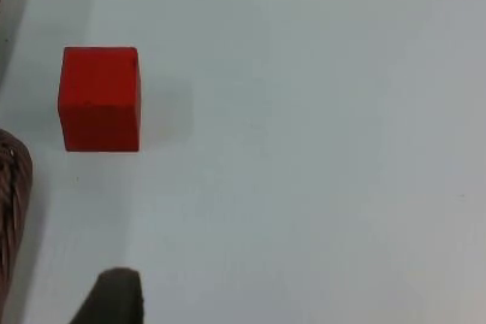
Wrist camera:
### How wide does the red cube @ (100, 98) measure? A rough figure will do.
50 millimeters.

